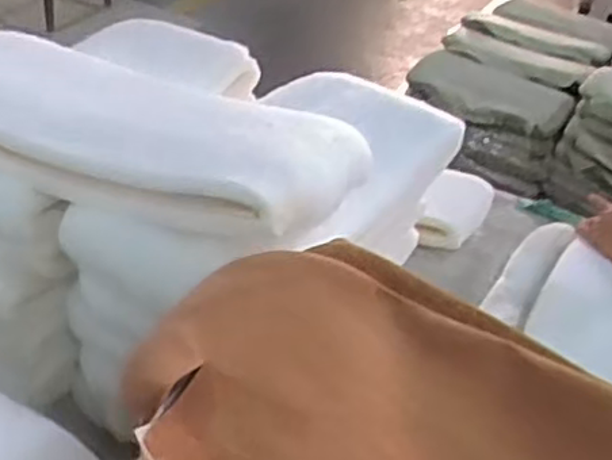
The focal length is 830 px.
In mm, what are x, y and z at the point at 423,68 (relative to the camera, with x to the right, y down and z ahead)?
(313, -434, 2300)

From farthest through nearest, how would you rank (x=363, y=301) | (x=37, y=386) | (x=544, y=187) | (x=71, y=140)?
(x=544, y=187) > (x=37, y=386) > (x=71, y=140) > (x=363, y=301)

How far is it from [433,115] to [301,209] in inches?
13.72

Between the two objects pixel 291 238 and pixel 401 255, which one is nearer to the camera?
pixel 291 238

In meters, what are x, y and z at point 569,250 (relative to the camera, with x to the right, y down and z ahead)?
(0.356, 0.030, 1.161)

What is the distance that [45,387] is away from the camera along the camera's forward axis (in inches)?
32.75

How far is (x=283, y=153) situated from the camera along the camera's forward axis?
2.221 ft

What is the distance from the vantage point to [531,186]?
87.55 inches

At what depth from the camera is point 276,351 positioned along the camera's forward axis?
0.506m

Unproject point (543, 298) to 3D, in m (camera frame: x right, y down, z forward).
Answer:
(0.309, 0.090, 1.108)

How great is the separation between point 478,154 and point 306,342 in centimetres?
192.4

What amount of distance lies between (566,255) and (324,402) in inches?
29.79

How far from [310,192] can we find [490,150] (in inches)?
68.49

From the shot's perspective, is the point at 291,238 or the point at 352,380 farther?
the point at 291,238

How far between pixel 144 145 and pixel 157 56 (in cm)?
36.8

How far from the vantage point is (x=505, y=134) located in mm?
2266

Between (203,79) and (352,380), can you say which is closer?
(352,380)

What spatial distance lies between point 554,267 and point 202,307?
29.11 inches

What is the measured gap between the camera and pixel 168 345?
49.3 centimetres

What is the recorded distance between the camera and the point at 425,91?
2.303 meters

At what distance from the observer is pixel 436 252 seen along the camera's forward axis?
122.1 centimetres

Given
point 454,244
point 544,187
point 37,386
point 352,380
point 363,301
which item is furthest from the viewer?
point 544,187

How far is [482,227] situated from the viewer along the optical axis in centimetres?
130.5
